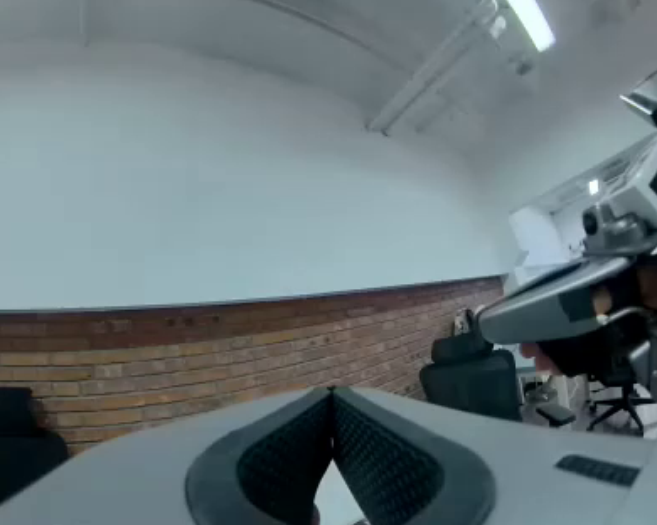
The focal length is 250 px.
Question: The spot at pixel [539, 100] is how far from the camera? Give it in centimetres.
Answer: I'd estimate 222.3 cm.

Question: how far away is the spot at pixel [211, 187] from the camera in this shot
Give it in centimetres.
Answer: The spot at pixel [211, 187] sits about 105.6 cm away.

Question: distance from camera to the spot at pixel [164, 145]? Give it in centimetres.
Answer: 98.6 cm or so.

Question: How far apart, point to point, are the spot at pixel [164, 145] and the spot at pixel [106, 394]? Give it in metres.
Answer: approx 1.064 m

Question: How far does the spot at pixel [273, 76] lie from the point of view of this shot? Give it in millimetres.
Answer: Roughly 1578 mm from the viewpoint.

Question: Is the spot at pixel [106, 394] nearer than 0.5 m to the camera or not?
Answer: No.

